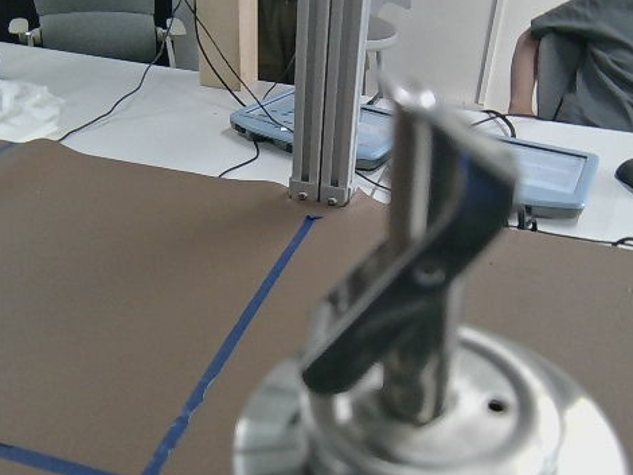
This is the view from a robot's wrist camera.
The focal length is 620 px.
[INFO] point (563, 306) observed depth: 531 millimeters
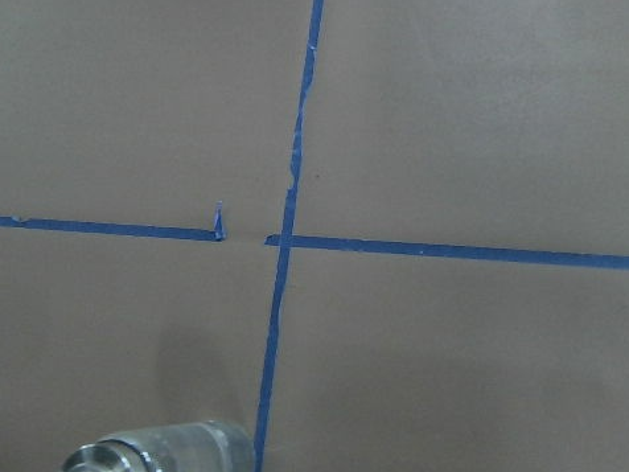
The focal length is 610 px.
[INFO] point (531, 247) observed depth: 463 millimeters
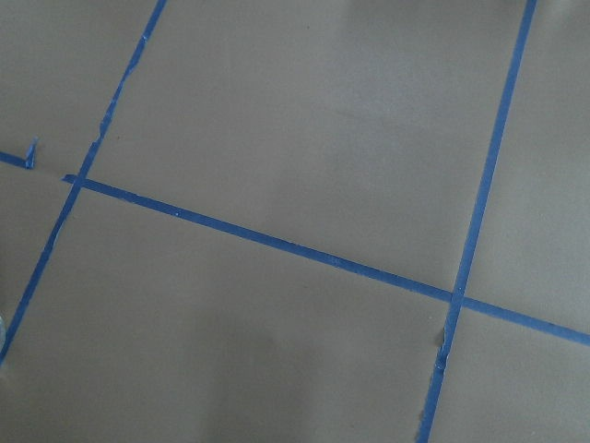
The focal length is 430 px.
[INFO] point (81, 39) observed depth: 488 millimeters
